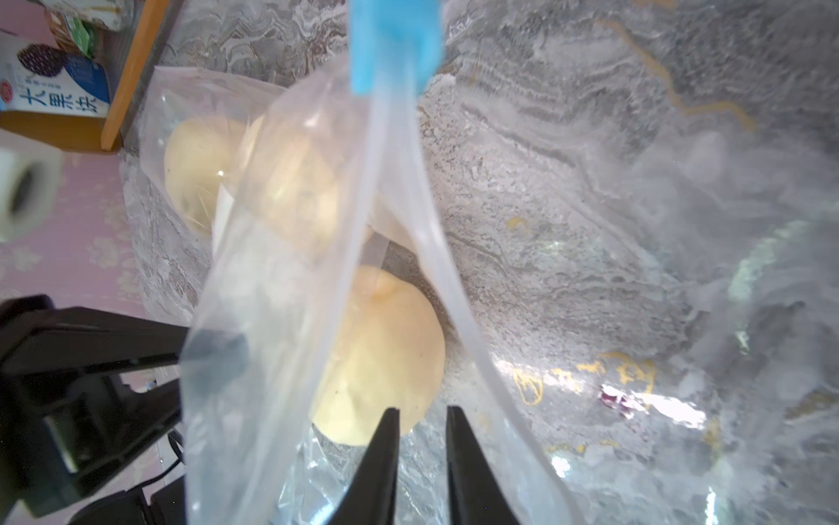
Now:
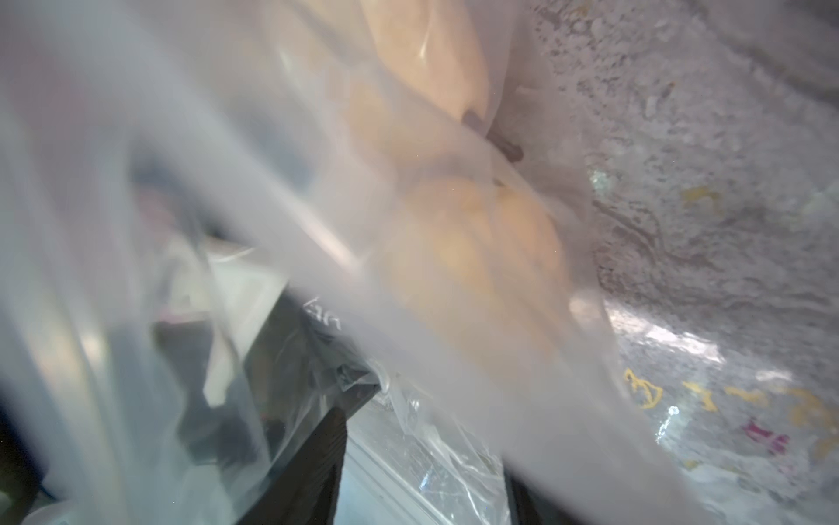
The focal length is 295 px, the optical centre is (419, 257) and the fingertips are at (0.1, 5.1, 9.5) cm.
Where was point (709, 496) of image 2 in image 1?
[604, 479]
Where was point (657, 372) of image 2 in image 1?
[534, 366]
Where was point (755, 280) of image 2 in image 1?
[562, 273]
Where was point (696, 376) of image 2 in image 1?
[557, 361]
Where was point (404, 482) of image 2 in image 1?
out of view
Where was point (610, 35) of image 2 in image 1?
[444, 135]
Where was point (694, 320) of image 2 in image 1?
[541, 314]
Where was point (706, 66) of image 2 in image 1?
[495, 146]
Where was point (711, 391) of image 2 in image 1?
[570, 372]
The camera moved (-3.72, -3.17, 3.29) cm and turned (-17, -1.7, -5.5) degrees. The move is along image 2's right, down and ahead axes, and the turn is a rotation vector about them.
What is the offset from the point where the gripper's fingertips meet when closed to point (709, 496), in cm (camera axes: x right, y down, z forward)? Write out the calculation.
Match in image 1: (604, 479)
Lens distortion: small
With the camera's turn undone = (604, 479) rotated by (17, 1.7, 5.5) degrees = (571, 380)
Disparity in x = 571 − 709 = -138 px
Pixels from centre = 571 − 419 = 152 px
Depth = (focal length × move right − pixels from centre × move ahead) / disparity = (295 × (-3.72) − 152 × 3.29) / (-138) = (-1097.4 − 500.08) / (-138) = -1597.48 / (-138) = 11.6 cm
Right of the camera ≈ 11.4 cm
Down from the camera ≈ 8.8 cm
From the fingertips = (right, down, depth) − fingertips = (11.4, 8.8, 11.6) − (0.1, 5.1, 9.5) = (11.3, 3.7, 2.1) cm
Between the fingers? no
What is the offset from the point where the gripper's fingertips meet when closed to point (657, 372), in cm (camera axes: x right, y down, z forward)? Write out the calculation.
Match in image 1: (534, 366)
Lens distortion: small
With the camera's turn undone = (534, 366) rotated by (17, 1.7, 5.5) degrees = (530, 285)
Disparity in x = 530 − 657 = -127 px
Pixels from centre = 530 − 419 = 111 px
Depth = (focal length × move right − pixels from centre × move ahead) / disparity = (295 × (-3.72) − 111 × 3.29) / (-127) = (-1097.4 − 365.19) / (-127) = -1462.59 / (-127) = 11.5 cm
Right of the camera ≈ 9.3 cm
Down from the camera ≈ 4.2 cm
From the fingertips = (right, down, depth) − fingertips = (9.3, 4.2, 11.5) − (0.1, 5.1, 9.5) = (9.2, -0.9, 2.0) cm
Between the fingers? no
